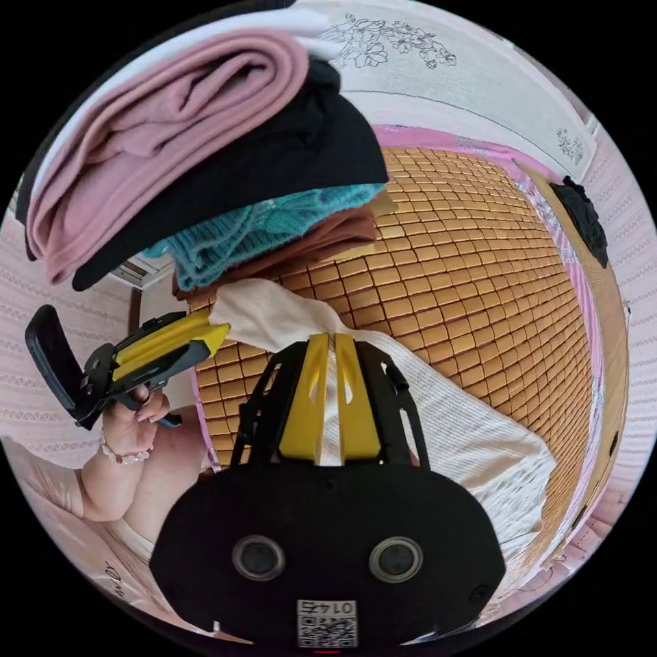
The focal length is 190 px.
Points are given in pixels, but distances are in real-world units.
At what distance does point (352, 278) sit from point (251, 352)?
0.212m

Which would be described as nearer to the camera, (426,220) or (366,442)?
(366,442)

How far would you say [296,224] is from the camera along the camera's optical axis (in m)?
0.214

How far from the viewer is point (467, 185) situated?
0.349 meters

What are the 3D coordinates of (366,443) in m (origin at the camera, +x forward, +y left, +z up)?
(0.061, -0.014, -0.038)

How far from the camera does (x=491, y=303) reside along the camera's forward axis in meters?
0.301

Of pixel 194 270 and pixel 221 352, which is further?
pixel 221 352

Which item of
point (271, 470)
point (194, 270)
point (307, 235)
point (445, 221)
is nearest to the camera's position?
point (271, 470)

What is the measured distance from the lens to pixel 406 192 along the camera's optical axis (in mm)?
345

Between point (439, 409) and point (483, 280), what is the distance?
0.273 metres

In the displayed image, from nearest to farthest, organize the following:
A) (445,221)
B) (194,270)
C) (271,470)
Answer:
(271,470) → (194,270) → (445,221)

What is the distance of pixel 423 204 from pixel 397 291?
0.779 feet

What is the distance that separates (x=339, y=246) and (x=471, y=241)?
30.9 centimetres

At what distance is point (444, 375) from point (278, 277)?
0.336 metres

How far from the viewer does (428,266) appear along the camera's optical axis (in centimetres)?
31.8

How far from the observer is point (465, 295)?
307mm

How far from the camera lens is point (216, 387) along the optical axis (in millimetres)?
306

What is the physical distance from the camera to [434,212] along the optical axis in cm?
33.6

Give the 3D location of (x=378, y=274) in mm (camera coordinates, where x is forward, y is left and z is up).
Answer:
(319, -90, 105)

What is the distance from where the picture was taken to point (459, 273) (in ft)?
1.029

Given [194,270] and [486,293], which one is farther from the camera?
[486,293]

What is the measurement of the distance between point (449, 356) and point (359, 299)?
189mm

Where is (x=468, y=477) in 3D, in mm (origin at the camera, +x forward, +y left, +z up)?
(253, -280, -280)
